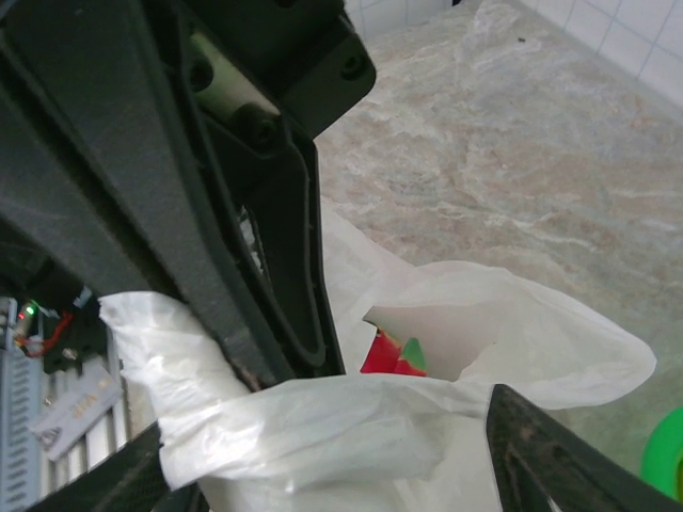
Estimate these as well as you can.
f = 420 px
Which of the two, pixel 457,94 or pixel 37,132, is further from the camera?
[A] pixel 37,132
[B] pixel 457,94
B
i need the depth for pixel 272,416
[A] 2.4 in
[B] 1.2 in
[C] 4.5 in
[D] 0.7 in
A
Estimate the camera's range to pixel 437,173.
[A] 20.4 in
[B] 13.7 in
A
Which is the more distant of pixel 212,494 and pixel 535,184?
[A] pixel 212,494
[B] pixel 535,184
B
